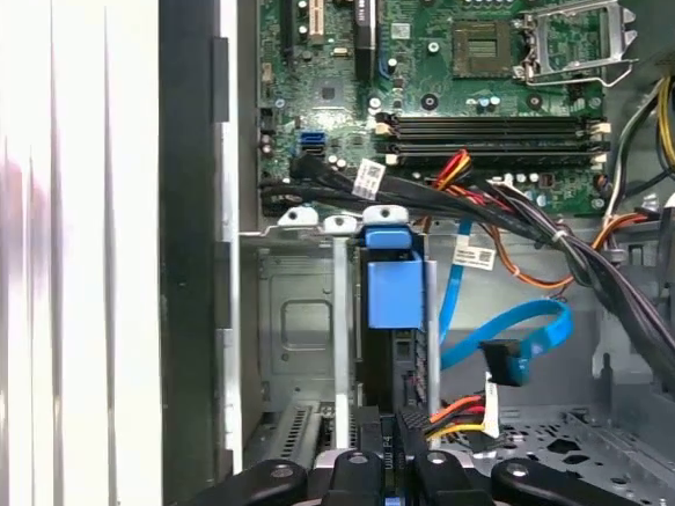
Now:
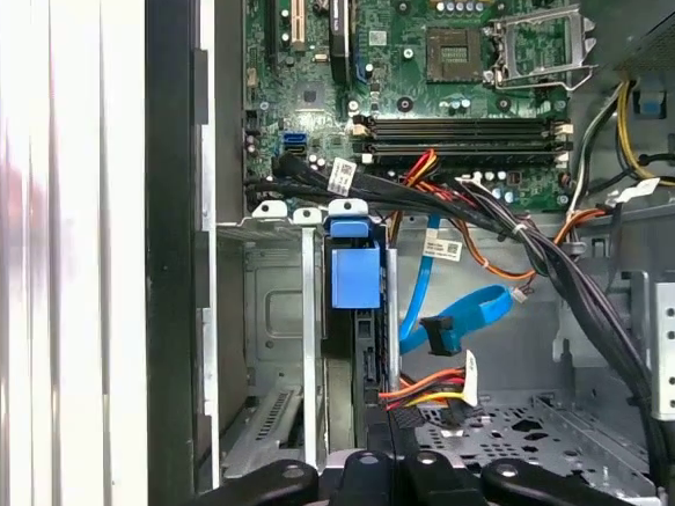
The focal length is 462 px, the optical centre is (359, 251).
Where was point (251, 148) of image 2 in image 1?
[267, 149]
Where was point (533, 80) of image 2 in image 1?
[566, 76]
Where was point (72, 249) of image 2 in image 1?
[75, 255]
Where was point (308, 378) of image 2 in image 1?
[340, 399]
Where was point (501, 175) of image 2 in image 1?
[533, 177]
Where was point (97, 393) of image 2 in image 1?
[102, 407]
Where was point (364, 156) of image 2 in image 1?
[388, 157]
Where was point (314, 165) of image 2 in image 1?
[334, 166]
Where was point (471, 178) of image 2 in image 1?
[503, 181]
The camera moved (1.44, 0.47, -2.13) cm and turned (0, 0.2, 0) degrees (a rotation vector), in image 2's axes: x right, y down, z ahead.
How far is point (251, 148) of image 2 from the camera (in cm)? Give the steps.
Same point in image 1: (267, 149)
Lens distortion: small
With the camera's turn undone = (267, 149) rotated by (0, -0.2, 0) degrees = (265, 149)
Parallax in x = 265 − 251 = 14 px
Pixels from centre = 265 − 359 = -94 px
Depth = (focal length × move right − pixels from centre × move ahead) / parallax = (462 × 1.44 − (-94) × (-2.13)) / 14 = (665.28 − 200.22) / 14 = 465.06 / 14 = 33.2 cm
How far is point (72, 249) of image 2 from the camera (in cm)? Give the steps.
Same point in image 1: (75, 255)
Lens distortion: small
With the camera's turn undone = (75, 255) rotated by (0, -0.2, 0) degrees = (73, 255)
Parallax in y = 255 − 249 = 6 px, too small to triangulate
Depth ≈ 35.7 cm
